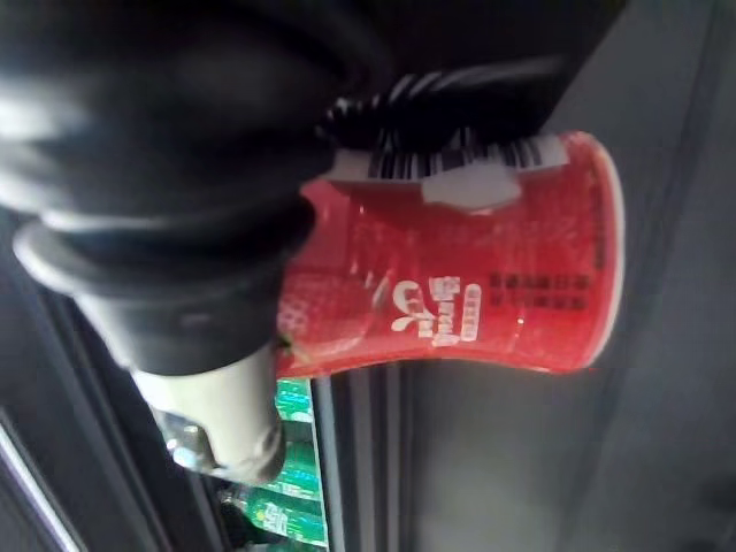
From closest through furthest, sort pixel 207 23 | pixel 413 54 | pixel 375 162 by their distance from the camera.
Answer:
pixel 207 23
pixel 413 54
pixel 375 162

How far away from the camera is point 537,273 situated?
0.260 ft

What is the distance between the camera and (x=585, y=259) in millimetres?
77

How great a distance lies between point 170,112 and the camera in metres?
0.04

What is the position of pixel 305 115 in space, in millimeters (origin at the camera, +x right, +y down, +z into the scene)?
(-8, -27, 53)

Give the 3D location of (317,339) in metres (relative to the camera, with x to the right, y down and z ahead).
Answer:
(-0.010, 0.012, 0.084)

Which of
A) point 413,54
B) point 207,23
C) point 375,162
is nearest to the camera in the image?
point 207,23

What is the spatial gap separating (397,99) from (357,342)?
59mm

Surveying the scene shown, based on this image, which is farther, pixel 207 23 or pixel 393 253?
pixel 393 253

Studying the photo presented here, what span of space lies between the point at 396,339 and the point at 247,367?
0.118ft

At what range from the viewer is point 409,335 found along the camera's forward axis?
0.09 meters

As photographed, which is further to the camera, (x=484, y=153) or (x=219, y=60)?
(x=484, y=153)

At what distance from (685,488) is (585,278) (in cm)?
63.1

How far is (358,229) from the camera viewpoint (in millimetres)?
83

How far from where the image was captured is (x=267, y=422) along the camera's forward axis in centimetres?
8.2

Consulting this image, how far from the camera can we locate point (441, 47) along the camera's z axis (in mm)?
67

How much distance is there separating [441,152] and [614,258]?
1.84 inches

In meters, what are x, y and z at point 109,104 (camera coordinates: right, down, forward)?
(-0.027, -0.021, 0.038)

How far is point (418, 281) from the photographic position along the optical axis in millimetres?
83

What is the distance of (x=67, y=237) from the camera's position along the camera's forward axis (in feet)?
0.17

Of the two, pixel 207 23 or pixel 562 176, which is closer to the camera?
pixel 207 23

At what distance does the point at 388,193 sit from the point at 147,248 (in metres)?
0.05

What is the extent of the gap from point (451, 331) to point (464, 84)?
0.06 m
